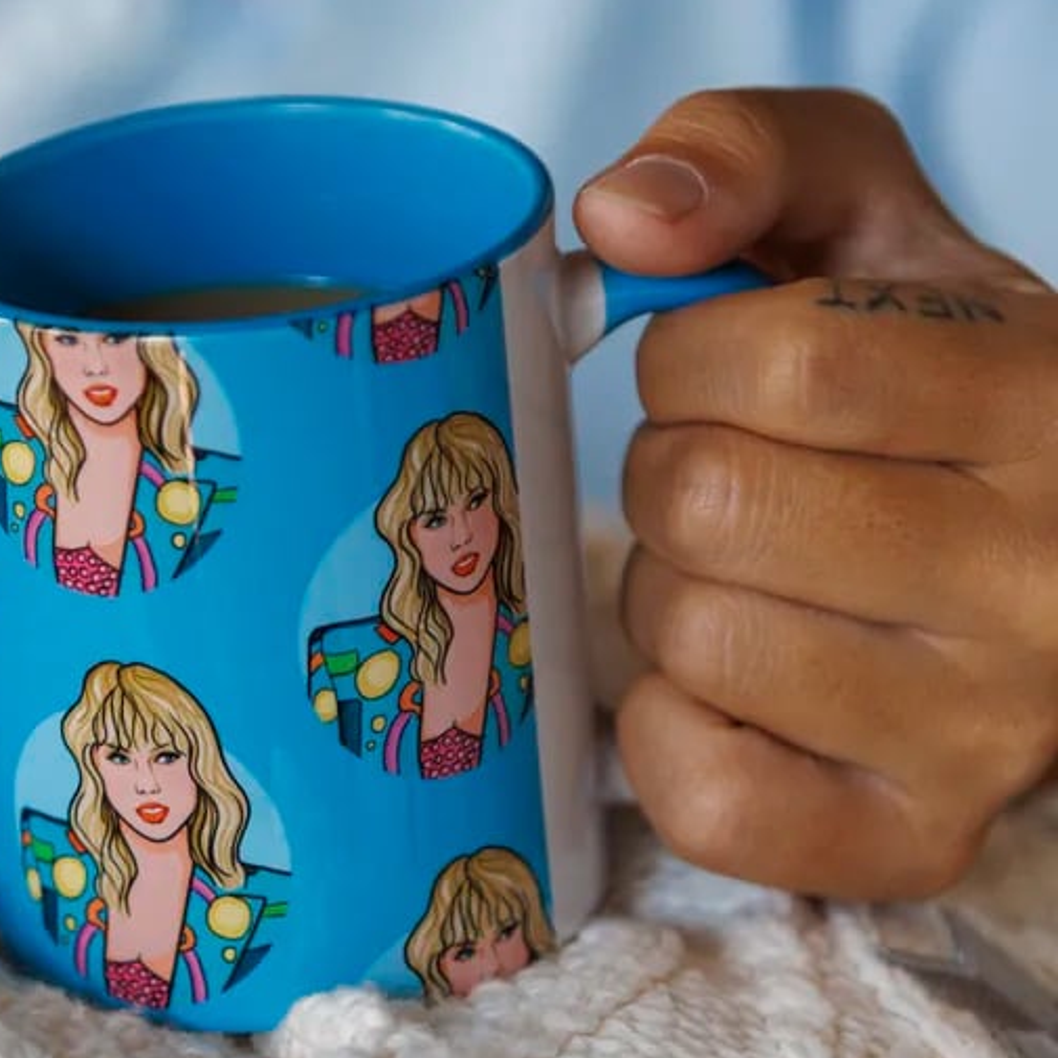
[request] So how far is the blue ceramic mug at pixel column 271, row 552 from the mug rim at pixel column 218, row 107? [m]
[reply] 0.080 metres
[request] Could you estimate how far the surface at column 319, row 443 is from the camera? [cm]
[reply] 36.3 centimetres
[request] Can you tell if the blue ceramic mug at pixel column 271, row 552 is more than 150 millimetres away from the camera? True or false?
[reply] true
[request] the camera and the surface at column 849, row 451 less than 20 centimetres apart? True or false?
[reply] false
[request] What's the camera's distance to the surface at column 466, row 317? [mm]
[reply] 366 millimetres
